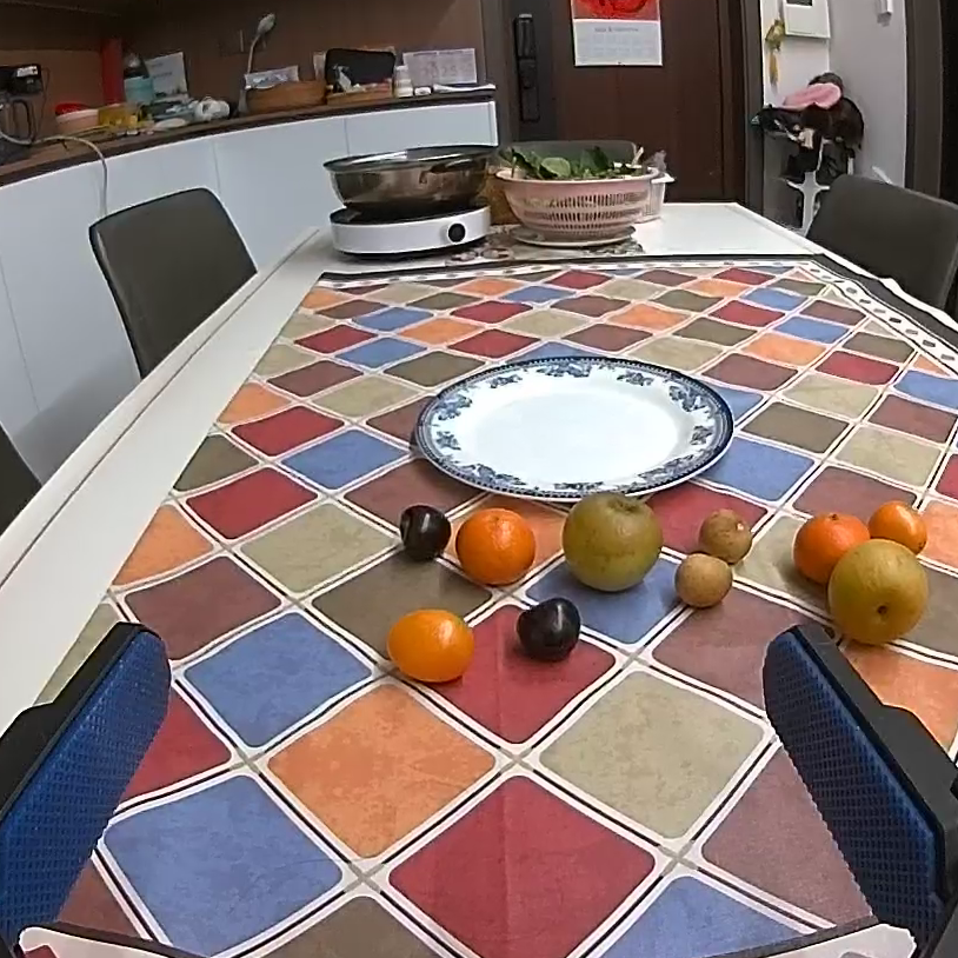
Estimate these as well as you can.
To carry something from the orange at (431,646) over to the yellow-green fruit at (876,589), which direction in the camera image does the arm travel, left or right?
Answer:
Right
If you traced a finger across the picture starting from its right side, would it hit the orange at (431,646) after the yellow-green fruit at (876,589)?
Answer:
Yes
